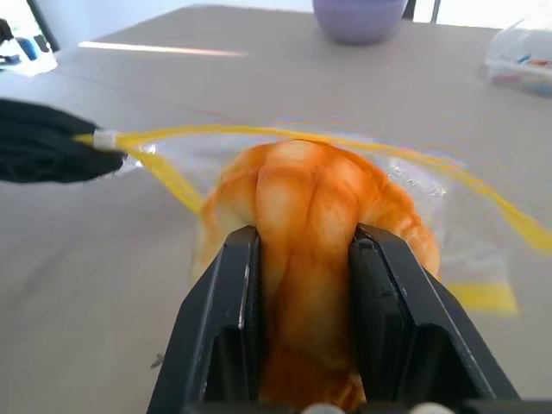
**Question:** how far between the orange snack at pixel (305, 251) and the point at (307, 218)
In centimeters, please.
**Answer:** Roughly 0.8 centimeters.

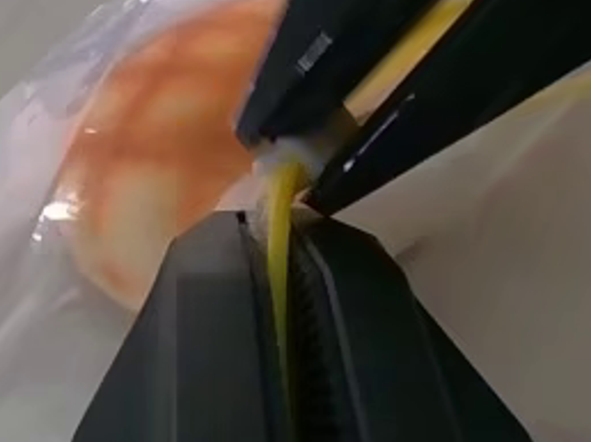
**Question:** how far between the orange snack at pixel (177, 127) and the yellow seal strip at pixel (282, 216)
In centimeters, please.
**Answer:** Roughly 9.7 centimeters.

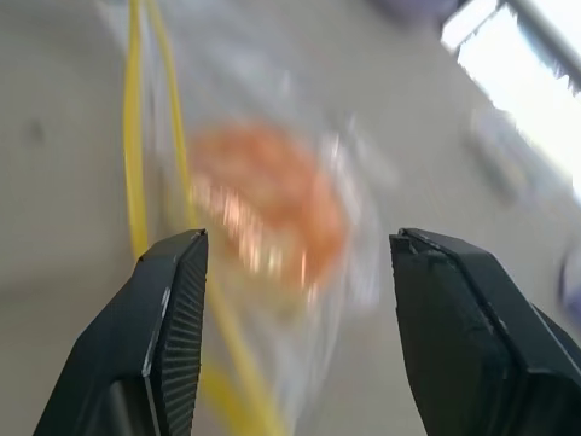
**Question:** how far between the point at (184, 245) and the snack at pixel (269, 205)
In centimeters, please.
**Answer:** Roughly 12.9 centimeters.

